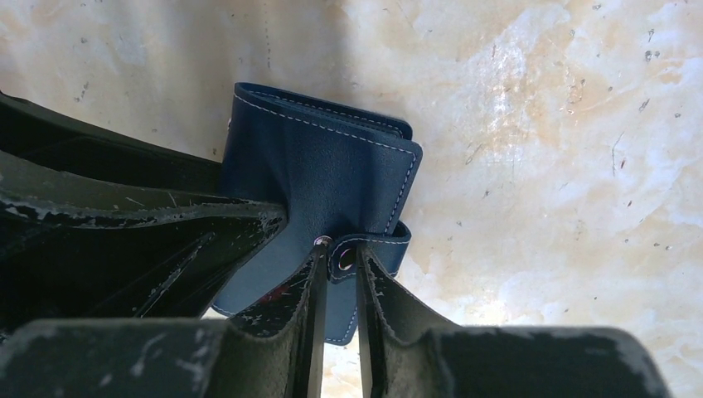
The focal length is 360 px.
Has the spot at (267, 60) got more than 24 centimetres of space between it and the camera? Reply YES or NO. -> NO.
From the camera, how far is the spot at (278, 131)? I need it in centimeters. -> It's roughly 13.2 centimetres from the lens.
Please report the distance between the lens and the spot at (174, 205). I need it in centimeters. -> Roughly 9.5 centimetres from the viewpoint.
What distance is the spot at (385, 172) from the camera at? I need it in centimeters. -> Maybe 13.6 centimetres.
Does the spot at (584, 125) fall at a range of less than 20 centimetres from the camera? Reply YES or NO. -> YES.
